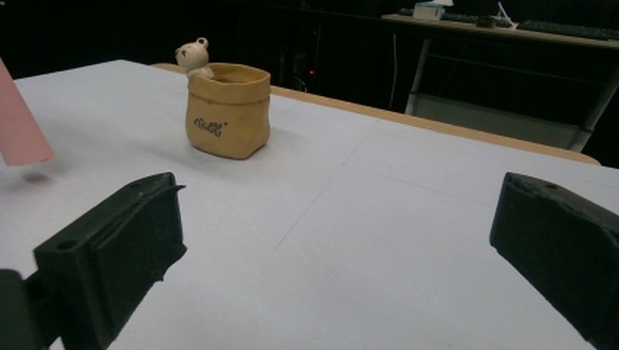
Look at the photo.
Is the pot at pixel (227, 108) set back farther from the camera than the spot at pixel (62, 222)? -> Yes.
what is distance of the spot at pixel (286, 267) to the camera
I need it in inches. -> 7.9in.
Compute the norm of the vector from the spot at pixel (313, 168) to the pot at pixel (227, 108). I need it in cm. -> Close to 9.8cm.
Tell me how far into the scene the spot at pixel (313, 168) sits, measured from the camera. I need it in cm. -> Around 31.0cm.
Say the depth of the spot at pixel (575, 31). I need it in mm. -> It's about 1089mm away.
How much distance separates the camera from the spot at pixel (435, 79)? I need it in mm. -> The spot at pixel (435, 79) sits about 1559mm away.
